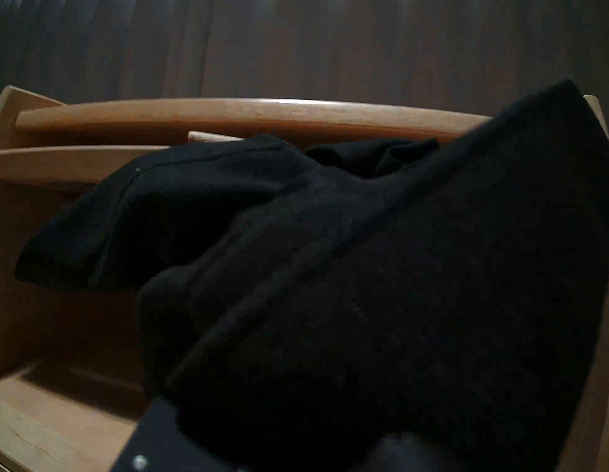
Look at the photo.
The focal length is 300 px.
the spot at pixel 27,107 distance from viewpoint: 19 cm
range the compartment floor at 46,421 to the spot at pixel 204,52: 114 cm
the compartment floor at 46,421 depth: 15 cm
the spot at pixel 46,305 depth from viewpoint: 23 cm
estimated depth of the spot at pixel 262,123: 18 cm
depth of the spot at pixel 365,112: 18 cm
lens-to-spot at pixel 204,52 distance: 99 cm
